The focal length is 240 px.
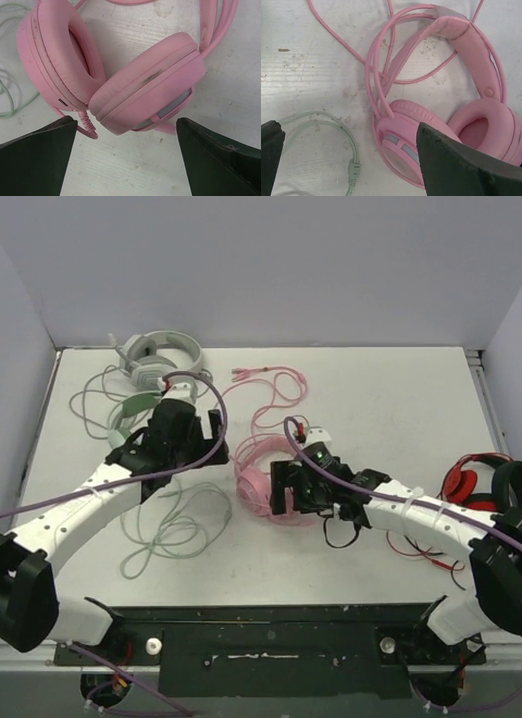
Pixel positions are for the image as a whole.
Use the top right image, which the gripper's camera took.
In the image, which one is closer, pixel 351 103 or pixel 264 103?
pixel 264 103

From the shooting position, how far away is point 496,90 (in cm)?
32.1

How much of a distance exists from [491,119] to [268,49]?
26.3 cm

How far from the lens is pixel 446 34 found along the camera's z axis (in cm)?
32.0

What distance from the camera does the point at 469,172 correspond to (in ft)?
0.267

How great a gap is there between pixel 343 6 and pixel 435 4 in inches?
5.08

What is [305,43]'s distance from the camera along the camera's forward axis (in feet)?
0.877

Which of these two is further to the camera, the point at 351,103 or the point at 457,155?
the point at 351,103

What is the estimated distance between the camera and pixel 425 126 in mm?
136

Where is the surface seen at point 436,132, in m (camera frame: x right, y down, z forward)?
(0.022, 0.017, 0.124)

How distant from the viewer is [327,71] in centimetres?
27.8

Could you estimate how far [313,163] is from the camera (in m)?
0.273

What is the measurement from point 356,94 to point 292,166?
0.117 meters

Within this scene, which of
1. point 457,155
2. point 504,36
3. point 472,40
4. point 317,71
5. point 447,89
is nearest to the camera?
point 457,155

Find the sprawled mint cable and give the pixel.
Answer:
(354,169)

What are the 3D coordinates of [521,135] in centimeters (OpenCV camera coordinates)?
(13.3, 3.9, 26.5)

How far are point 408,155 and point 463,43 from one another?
175 millimetres

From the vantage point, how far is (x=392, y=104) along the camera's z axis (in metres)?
0.259
